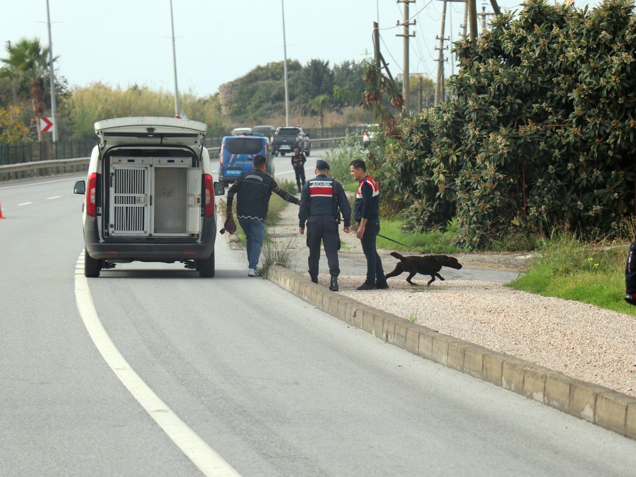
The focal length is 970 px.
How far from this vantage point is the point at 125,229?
14.8 meters

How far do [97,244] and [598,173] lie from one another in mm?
9625

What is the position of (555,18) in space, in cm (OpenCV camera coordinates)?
(482, -445, 1955)

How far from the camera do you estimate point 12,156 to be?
4945cm

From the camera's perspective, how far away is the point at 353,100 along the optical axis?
27.5 meters

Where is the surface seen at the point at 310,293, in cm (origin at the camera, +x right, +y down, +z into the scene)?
(-10, 69, 1219)

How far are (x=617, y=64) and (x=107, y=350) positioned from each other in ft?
39.9

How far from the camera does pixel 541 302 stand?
1149cm

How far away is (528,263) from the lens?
1548 cm

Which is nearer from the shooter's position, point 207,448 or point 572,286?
point 207,448

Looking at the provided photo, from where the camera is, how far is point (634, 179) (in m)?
18.5

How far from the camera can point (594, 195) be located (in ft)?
60.8

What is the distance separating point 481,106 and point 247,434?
14.5 m

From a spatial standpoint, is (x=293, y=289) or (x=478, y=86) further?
(x=478, y=86)

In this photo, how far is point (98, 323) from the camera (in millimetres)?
10452

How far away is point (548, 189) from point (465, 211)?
1.78 m

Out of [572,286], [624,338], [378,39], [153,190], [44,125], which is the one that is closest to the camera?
[624,338]

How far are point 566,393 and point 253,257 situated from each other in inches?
352

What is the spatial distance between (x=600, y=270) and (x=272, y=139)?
54.8 m

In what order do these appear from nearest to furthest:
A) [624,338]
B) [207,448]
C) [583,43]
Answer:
[207,448] < [624,338] < [583,43]

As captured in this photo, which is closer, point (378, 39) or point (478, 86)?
point (478, 86)

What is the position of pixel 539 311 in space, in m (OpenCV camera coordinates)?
(2.45, 0.81, 10.67)

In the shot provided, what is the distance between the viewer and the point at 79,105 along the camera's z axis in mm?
72413
